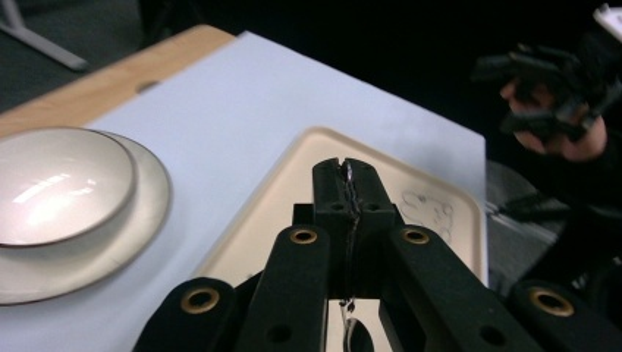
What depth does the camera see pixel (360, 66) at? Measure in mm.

The depth is 1147 millimetres.

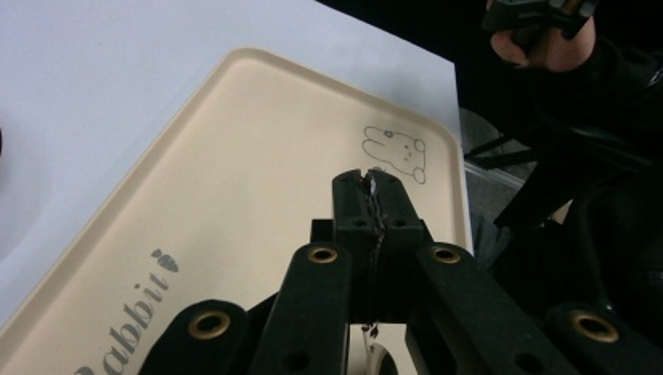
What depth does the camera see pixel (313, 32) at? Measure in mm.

The depth is 462 millimetres.

